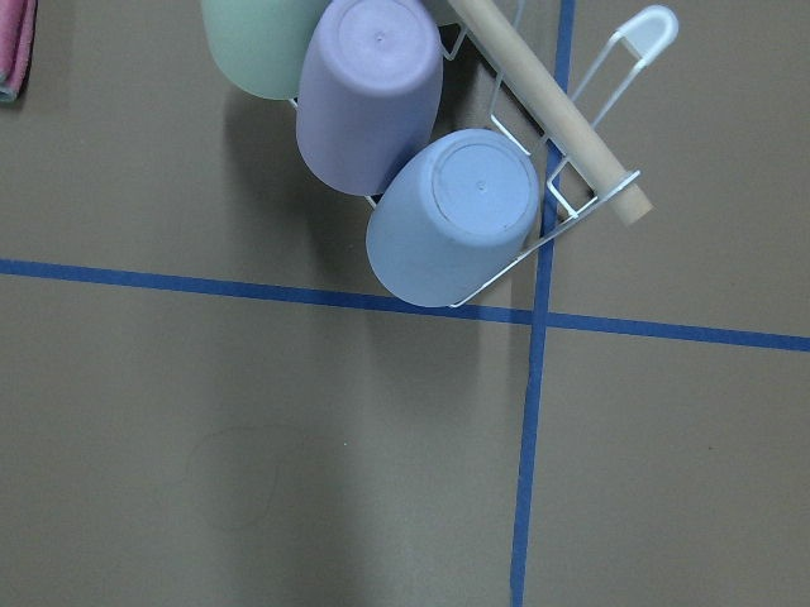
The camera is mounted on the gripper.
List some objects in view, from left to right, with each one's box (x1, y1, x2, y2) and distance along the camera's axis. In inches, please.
- pink cloth: [0, 0, 37, 102]; 15.5 in
- green plastic cup: [201, 0, 329, 100]; 11.4 in
- purple plastic cup: [296, 0, 443, 195]; 9.7 in
- blue plastic cup: [366, 129, 539, 307]; 9.7 in

